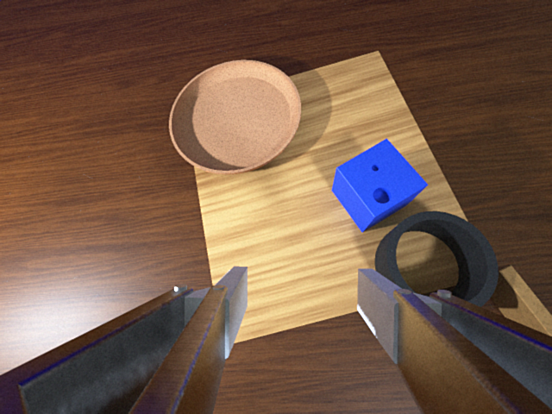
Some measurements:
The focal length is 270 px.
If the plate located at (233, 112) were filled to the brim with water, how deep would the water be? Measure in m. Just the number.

0.016

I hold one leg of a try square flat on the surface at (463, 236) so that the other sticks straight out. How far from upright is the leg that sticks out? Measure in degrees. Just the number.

90

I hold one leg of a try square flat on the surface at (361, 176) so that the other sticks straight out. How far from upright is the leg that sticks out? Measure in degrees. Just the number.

0

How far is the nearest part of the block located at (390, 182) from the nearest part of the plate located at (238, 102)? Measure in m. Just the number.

0.075

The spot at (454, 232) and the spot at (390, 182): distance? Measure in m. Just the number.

0.081

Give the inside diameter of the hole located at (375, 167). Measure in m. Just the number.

0.007

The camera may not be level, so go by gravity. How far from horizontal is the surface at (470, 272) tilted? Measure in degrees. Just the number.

90

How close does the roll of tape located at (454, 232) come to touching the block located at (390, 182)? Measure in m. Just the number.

0.015

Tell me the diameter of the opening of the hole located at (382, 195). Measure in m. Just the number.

0.016

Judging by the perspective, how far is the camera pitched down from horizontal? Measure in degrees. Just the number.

70

